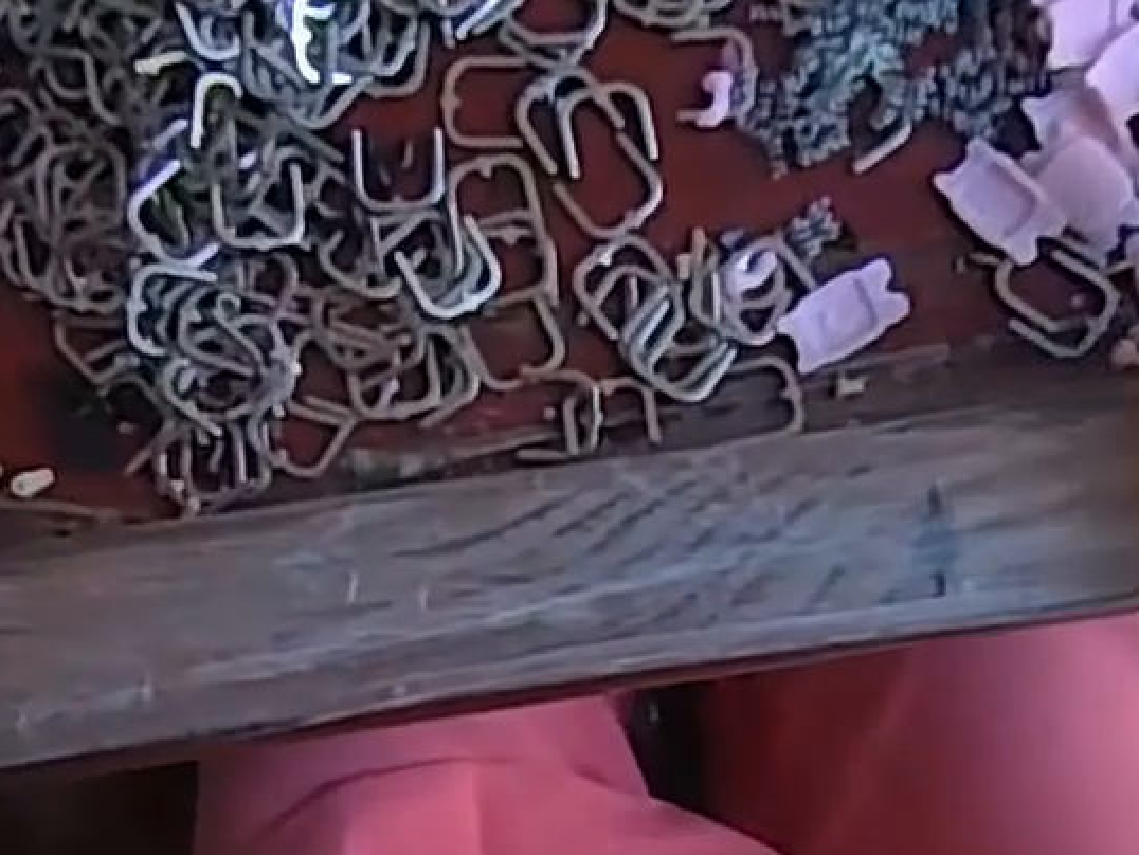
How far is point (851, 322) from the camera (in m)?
0.293
